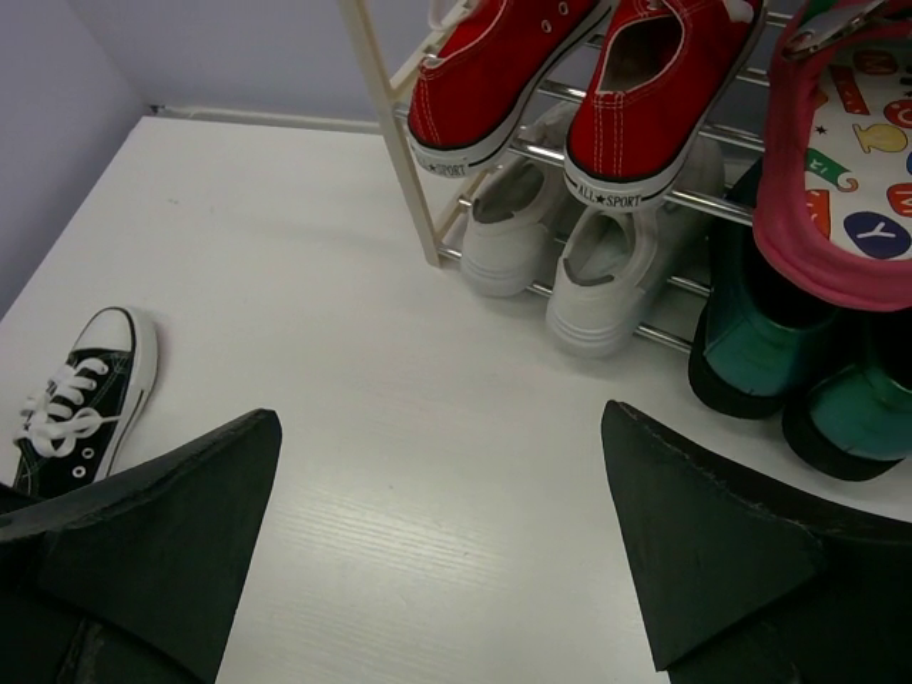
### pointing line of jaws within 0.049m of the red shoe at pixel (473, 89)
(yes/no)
Yes

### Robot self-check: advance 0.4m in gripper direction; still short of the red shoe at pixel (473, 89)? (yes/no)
No

